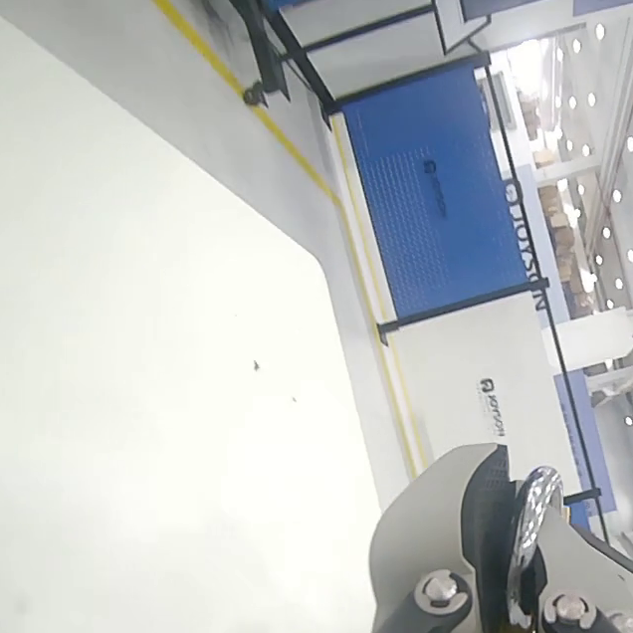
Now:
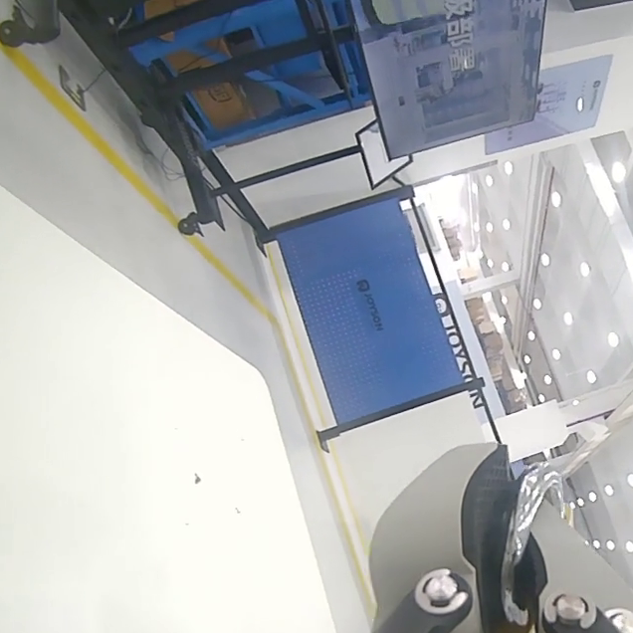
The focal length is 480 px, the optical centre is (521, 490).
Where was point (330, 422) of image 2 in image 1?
[390, 315]
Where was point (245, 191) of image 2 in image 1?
[311, 57]
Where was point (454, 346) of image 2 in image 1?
[521, 241]
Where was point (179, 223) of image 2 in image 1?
[244, 93]
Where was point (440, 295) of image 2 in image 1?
[511, 181]
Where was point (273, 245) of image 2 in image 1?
[338, 117]
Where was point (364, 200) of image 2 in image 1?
[436, 67]
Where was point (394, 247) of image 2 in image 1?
[465, 124]
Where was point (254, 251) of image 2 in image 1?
[319, 123]
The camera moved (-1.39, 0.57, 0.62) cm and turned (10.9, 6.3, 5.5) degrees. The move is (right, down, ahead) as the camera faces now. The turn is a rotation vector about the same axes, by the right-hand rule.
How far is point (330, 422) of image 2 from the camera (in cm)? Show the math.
In image 1: (390, 315)
Lens distortion: small
With the camera's turn undone = (390, 315) rotated by (-10.9, -6.3, -5.5) degrees = (327, 424)
Shift in x = 327 − 330 = -3 px, too small to triangulate
Depth by eye ≈ 322.7 cm
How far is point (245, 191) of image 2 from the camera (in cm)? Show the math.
In image 1: (311, 57)
Lens distortion: too large to triangulate
Depth by eye ≈ 287.0 cm
